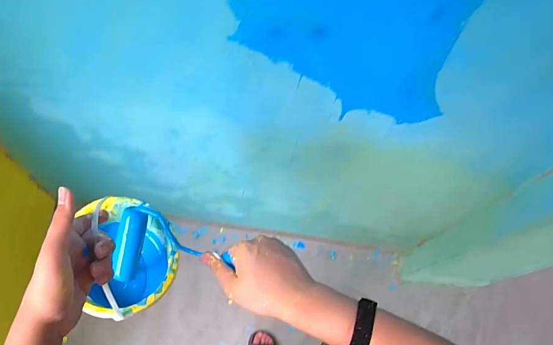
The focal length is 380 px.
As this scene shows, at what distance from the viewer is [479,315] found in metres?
1.598

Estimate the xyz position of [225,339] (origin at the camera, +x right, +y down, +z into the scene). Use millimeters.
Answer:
(-195, 682, 1433)

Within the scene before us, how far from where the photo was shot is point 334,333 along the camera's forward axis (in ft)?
1.233

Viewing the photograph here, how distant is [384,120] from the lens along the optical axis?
2.507 ft

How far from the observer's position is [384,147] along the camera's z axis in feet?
2.895

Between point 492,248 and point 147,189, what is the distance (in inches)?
52.53

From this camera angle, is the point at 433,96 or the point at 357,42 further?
the point at 433,96

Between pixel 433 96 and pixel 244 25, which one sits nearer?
pixel 244 25

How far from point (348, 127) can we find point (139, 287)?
53.4cm

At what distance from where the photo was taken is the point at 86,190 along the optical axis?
4.442ft

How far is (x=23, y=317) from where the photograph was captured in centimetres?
26.5

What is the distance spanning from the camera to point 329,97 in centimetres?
71.5

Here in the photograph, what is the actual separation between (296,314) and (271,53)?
0.424 m

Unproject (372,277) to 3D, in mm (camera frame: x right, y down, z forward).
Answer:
(452, 469, 1663)

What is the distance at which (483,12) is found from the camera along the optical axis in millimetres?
459

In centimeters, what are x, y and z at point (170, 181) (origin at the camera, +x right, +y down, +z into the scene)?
(-34.2, 2.6, 119.3)

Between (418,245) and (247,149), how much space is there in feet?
3.052

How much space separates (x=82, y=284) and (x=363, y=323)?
0.999ft

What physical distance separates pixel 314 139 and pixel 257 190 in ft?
1.292

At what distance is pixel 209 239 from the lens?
168.0 centimetres
